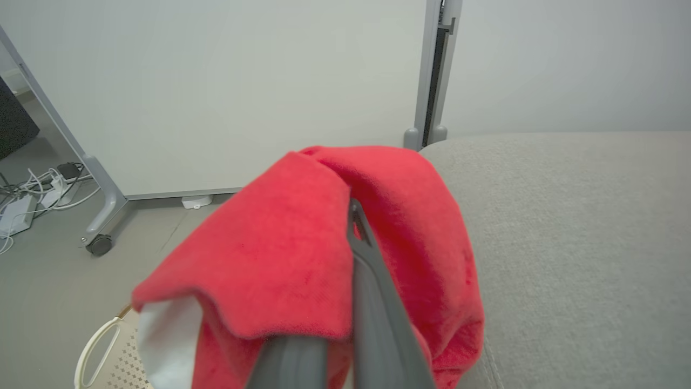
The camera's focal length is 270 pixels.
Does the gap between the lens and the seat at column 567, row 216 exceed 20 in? no
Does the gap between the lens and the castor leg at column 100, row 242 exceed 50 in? no
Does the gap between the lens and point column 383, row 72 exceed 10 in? yes
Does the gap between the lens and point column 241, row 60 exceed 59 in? no
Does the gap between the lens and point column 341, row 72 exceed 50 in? no
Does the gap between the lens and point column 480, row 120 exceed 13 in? yes
